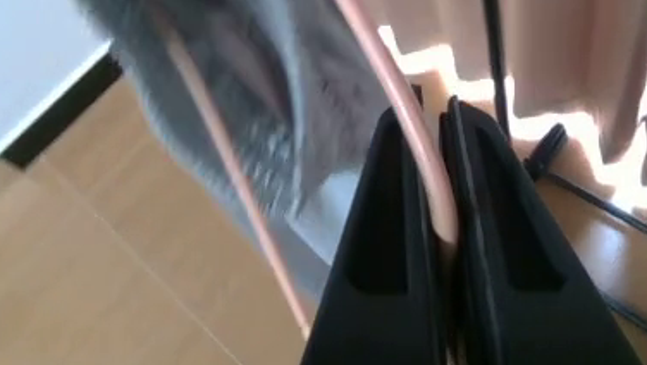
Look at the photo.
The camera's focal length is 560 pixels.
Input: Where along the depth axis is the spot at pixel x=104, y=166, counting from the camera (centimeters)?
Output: It's about 159.3 cm away.
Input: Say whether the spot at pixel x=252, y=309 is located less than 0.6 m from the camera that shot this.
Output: No.
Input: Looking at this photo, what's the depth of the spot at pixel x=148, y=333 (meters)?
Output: I'd say 1.337 m.
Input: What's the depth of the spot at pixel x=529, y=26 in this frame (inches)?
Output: Its depth is about 37.4 in.
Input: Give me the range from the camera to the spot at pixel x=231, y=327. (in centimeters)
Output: Roughly 126.5 cm from the viewpoint.
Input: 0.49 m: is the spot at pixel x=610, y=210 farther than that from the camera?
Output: Yes.
